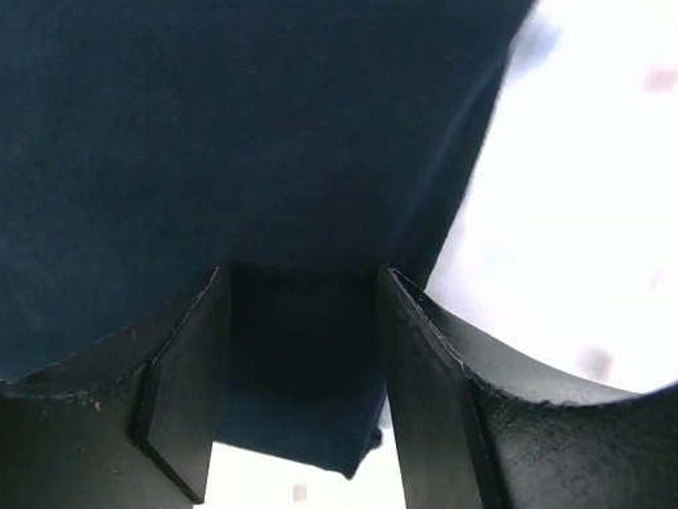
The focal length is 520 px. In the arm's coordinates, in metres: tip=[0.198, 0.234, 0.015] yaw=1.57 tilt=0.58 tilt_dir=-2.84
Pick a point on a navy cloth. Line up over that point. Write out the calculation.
Navy cloth: pixel (140, 92)
Spot straight below the gripper: (301, 281)
Offset right in the image ≈ -0.043 m
Offset up in the image ≈ 0.053 m
Image right, in the arm's axes = (cos(yaw), sin(yaw)) = (cos(1.57), sin(1.57)) = (0.001, 1.000)
Image up, in the arm's axes = (-sin(yaw), cos(yaw)) = (-1.000, 0.001)
Move = offset right × image right + offset up × image up = -0.043 × (0.001, 1.000) + 0.053 × (-1.000, 0.001) = (-0.053, -0.043) m
New position = tip + move = (0.198, 0.234) + (-0.053, -0.043) = (0.145, 0.191) m
Length of the move = √((-0.053)² + (-0.043)²) = 0.068 m
Lined up already (within 0.02 m)? 0.068 ≥ 0.02, so no
